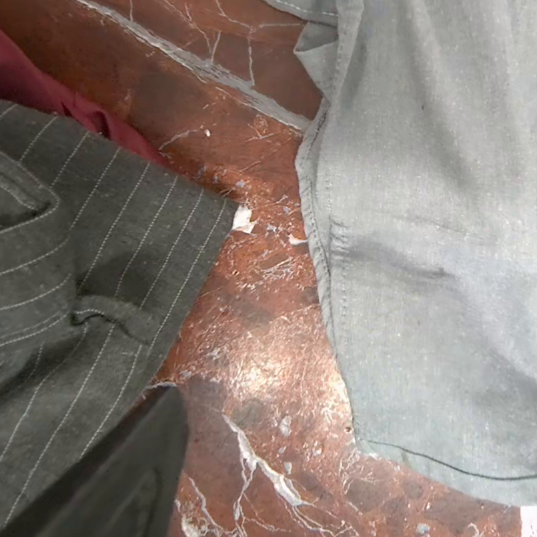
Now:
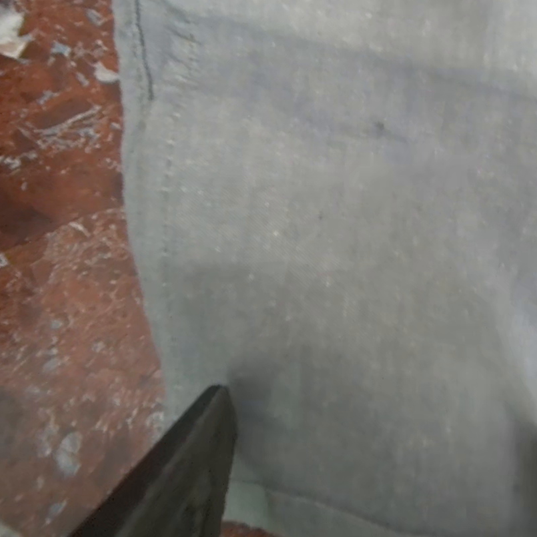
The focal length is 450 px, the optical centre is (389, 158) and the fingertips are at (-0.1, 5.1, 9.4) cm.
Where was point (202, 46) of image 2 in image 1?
[353, 238]
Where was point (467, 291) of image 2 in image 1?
[490, 357]
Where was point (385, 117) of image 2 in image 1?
[444, 265]
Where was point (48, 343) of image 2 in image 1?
[273, 374]
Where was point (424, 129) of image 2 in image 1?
[464, 271]
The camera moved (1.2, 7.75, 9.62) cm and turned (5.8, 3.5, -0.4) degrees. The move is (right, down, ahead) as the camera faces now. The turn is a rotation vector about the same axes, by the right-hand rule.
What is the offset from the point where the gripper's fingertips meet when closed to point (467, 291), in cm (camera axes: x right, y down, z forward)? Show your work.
Same point in image 1: (490, 357)
Lens distortion: small, but non-square pixels can throw off triangulation
Depth by eye ≈ 10.9 cm
Right of the camera ≈ 1.9 cm
Down from the camera ≈ 3.0 cm
Offset = (right, down, depth) − fingertips = (1.9, 3.0, 10.9) − (-0.1, 5.1, 9.4) = (2.0, -2.1, 1.5) cm
Would the fingertips close on that exact spot? no
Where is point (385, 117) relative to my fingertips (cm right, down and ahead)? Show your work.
Same point in image 1: (444, 265)
Lens distortion: small, but non-square pixels can throw off triangulation
Depth by eye ≈ 11.0 cm
Right of the camera = (x − centre x) × depth ÷ focal length = (385 − 389) × 11.0 ÷ 450 = -0.1 cm
Down from the camera = (y − centre y) × depth ÷ focal length = (117 − 158) × 11.0 ÷ 450 = -1.0 cm
Offset = (right, down, depth) − fingertips = (-0.1, -1.0, 11.0) − (-0.1, 5.1, 9.4) = (0.0, -6.1, 1.6) cm
Would the fingertips close on that exact spot? no
